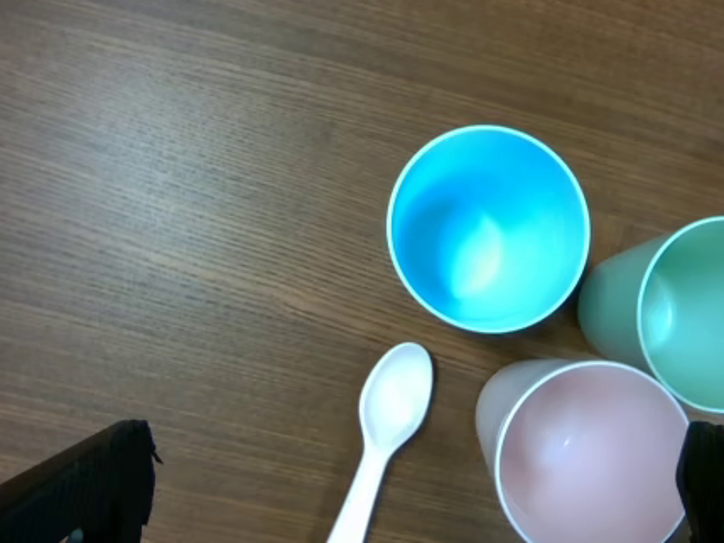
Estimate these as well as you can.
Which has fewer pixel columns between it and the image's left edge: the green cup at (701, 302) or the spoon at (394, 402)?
the spoon
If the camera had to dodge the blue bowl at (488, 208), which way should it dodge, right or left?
left
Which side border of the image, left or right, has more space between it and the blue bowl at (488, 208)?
left
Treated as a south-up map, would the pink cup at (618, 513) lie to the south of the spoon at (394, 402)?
no
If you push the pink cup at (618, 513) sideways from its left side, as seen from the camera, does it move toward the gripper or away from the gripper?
away from the gripper
